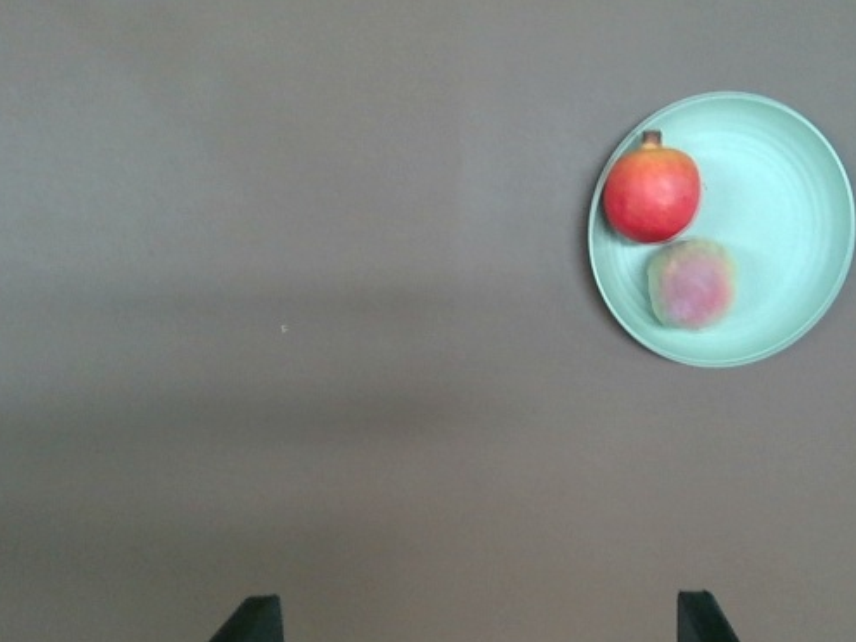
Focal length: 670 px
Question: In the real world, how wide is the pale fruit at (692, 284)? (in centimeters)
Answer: 6.8 cm

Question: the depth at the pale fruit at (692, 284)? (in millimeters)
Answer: 541 mm

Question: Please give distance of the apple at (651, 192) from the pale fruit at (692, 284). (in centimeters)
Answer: 8.1 cm

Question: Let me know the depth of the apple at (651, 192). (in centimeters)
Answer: 53.0 cm

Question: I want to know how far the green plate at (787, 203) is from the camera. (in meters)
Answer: 0.578 m

